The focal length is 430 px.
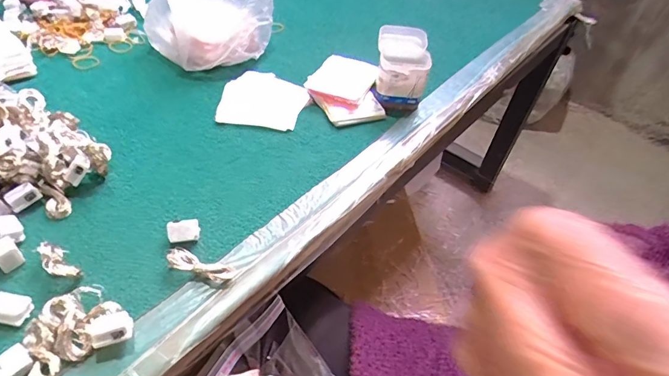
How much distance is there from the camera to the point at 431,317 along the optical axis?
0.811 m

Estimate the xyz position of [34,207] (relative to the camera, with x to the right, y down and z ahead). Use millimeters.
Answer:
(-294, 20, 418)

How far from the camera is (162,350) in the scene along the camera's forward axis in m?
0.338

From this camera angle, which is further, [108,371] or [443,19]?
[443,19]

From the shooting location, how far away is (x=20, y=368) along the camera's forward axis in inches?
12.25

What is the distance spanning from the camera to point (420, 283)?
0.866 metres

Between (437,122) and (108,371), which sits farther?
(437,122)

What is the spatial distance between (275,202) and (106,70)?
34.3 centimetres

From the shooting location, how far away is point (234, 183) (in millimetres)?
468

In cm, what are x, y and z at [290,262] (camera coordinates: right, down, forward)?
(-4.3, 7.2, 41.5)

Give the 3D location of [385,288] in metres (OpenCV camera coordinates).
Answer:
(0.101, 0.200, 0.846)

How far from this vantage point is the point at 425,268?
898 millimetres

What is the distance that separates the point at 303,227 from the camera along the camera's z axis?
43.5 cm

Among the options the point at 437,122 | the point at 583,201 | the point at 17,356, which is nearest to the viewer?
the point at 17,356

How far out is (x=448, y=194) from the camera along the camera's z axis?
53.31 inches

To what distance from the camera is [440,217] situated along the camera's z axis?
4.274 ft

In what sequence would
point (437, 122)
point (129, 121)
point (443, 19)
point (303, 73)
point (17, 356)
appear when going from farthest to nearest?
1. point (443, 19)
2. point (303, 73)
3. point (437, 122)
4. point (129, 121)
5. point (17, 356)

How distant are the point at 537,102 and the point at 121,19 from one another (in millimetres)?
1344

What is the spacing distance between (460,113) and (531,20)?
15.03 inches

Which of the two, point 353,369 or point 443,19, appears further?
point 443,19

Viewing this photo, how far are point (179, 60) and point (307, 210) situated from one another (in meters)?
0.306

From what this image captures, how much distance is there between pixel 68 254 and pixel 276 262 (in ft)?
0.610

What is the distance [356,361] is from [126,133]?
370 millimetres
